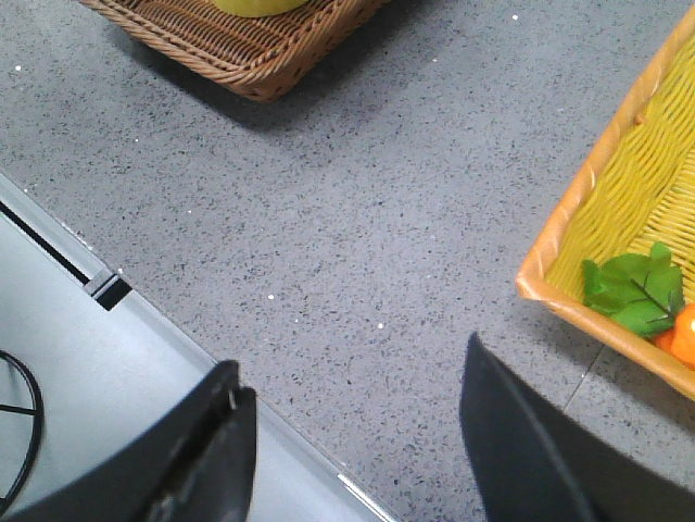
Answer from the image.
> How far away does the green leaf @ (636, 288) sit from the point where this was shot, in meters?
approximately 0.275 meters
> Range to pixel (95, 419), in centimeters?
approximately 122.7 centimeters
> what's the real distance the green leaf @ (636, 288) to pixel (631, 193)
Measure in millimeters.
approximately 74 millimeters
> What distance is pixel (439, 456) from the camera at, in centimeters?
approximately 28.8 centimeters
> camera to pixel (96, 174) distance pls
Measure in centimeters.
approximately 41.0 centimeters
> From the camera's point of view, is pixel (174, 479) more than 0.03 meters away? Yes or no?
yes
